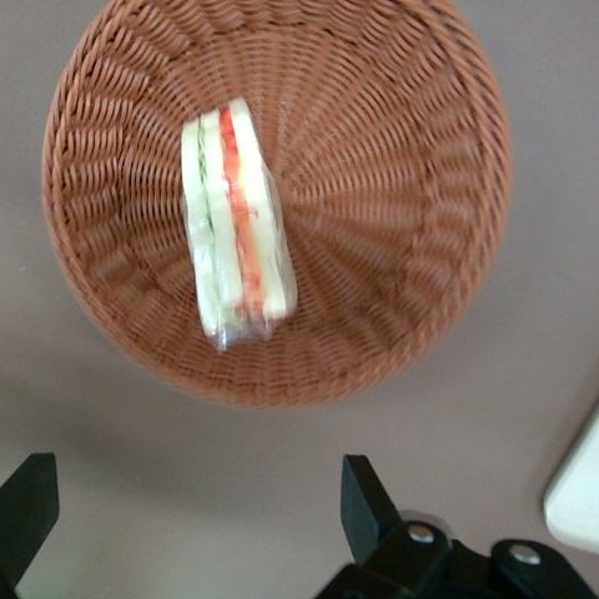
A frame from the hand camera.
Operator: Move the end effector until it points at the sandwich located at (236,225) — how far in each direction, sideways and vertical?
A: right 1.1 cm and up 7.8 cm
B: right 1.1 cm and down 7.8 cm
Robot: A
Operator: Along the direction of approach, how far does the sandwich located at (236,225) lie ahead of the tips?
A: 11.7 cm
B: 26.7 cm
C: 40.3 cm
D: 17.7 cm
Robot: A
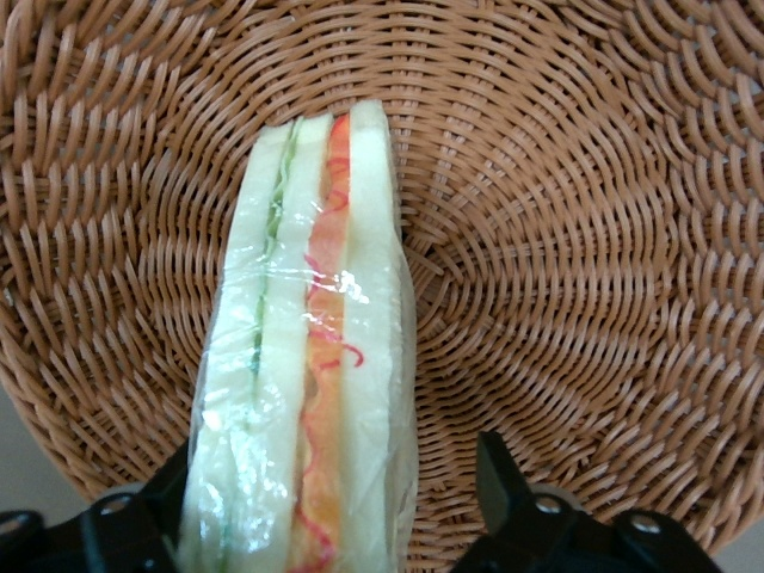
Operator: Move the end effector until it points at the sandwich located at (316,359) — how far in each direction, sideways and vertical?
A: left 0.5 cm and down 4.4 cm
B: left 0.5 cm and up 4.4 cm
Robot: B
